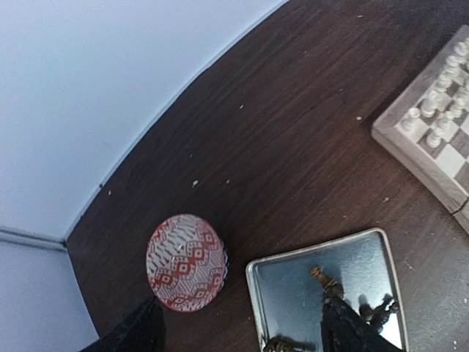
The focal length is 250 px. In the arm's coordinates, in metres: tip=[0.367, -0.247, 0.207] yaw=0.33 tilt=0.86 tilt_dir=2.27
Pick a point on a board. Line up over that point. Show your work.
Board: pixel (440, 166)
Where the gripper would land: (308, 285)
Error right in the image ≈ 0.169 m
Error up in the image ≈ 0.110 m
Image right, in the arm's axes = (cos(yaw), sin(yaw)) = (cos(0.33), sin(0.33)) = (0.946, 0.324)
Image up, in the arm's axes = (-sin(yaw), cos(yaw)) = (-0.324, 0.946)
Move = error right × image right + error up × image up = 0.169 × (0.946, 0.324) + 0.110 × (-0.324, 0.946) = (0.124, 0.159) m
Target = tip + move = (0.367, -0.247) + (0.124, 0.159) = (0.491, -0.088) m
Distance to move = √(0.124² + 0.159²) = 0.202 m
Lined up already (within 0.02 m)? 0.202 ≥ 0.02, so no
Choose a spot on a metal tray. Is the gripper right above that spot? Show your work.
Metal tray: pixel (287, 297)
Where the gripper would land: (308, 285)
Error right in the image ≈ -0.026 m
Error up in the image ≈ -0.013 m
Image right, in the arm's axes = (cos(yaw), sin(yaw)) = (cos(0.33), sin(0.33)) = (0.946, 0.324)
Image up, in the arm's axes = (-sin(yaw), cos(yaw)) = (-0.324, 0.946)
Move = error right × image right + error up × image up = -0.026 × (0.946, 0.324) + (-0.013) × (-0.324, 0.946) = (-0.020, -0.021) m
Target = tip + move = (0.367, -0.247) + (-0.020, -0.021) = (0.347, -0.268) m
Distance to move = √((-0.020)² + (-0.021)²) = 0.029 m
Lined up (within 0.02 m)? 0.029 ≥ 0.02, so no
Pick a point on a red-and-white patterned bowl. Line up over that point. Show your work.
Red-and-white patterned bowl: pixel (186, 265)
Where the gripper would land: (308, 285)
Error right in the image ≈ -0.162 m
Error up in the image ≈ 0.025 m
Image right, in the arm's axes = (cos(yaw), sin(yaw)) = (cos(0.33), sin(0.33)) = (0.946, 0.324)
Image up, in the arm's axes = (-sin(yaw), cos(yaw)) = (-0.324, 0.946)
Move = error right × image right + error up × image up = -0.162 × (0.946, 0.324) + 0.025 × (-0.324, 0.946) = (-0.161, -0.029) m
Target = tip + move = (0.367, -0.247) + (-0.161, -0.029) = (0.206, -0.276) m
Distance to move = √((-0.161)² + (-0.029)²) = 0.164 m
Lined up already (within 0.02 m)? 0.164 ≥ 0.02, so no
